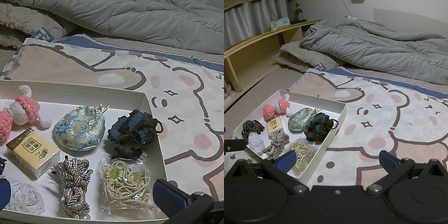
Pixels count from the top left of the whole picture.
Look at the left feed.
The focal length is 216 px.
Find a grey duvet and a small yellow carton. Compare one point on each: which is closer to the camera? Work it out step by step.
Grey duvet: at (140, 3), depth: about 70.4 cm
Small yellow carton: at (33, 152), depth: about 31.7 cm
Compare the depths: 31.7 < 70.4
Closer: small yellow carton
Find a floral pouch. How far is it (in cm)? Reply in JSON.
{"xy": [79, 129], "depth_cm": 35.6}
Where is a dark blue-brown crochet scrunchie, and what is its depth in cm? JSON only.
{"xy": [132, 134], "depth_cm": 31.9}
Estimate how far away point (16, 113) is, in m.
0.359
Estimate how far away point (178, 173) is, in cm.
33.1
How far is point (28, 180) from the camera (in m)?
0.314
